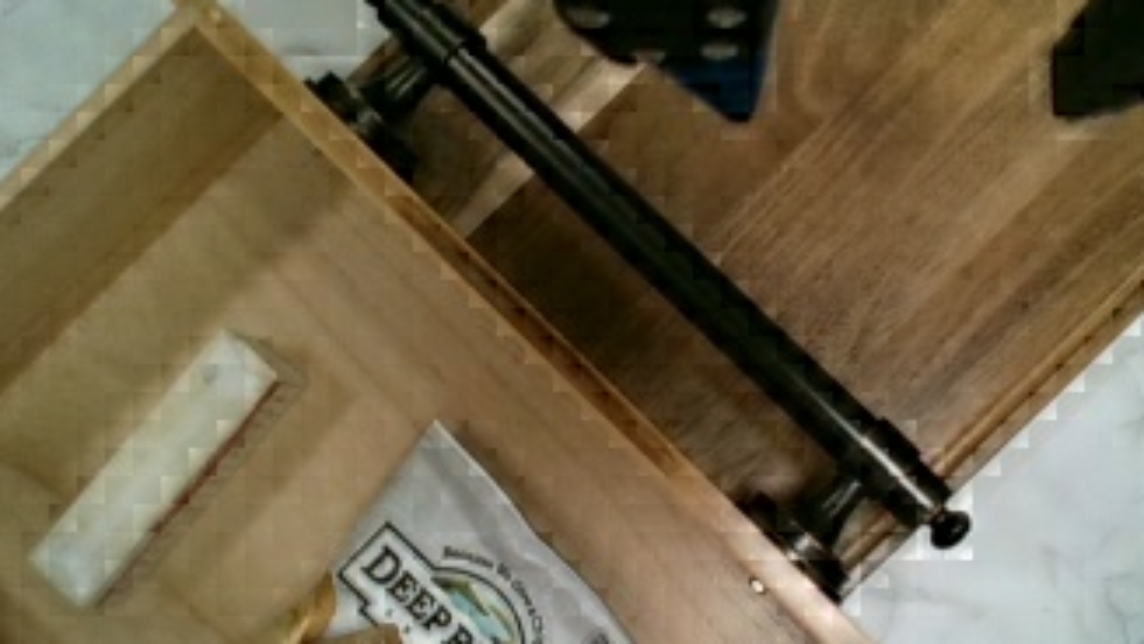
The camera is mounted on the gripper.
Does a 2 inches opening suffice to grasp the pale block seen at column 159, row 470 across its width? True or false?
true

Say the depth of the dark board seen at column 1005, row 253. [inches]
17.9 inches

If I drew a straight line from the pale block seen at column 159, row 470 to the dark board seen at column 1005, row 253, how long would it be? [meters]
0.350 meters

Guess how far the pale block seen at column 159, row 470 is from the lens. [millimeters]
416 millimeters

